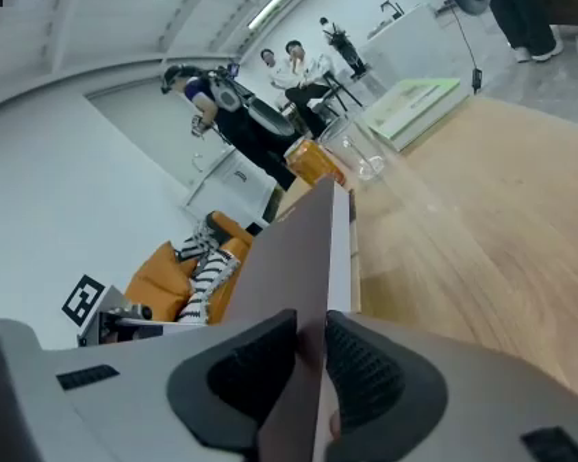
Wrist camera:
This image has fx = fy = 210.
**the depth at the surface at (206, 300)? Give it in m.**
0.992

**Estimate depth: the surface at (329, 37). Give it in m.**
3.439

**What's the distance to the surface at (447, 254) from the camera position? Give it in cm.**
14.6

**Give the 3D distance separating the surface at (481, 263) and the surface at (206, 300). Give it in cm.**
108.3

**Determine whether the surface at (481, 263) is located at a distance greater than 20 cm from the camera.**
no

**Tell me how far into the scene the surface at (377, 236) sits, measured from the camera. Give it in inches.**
9.0

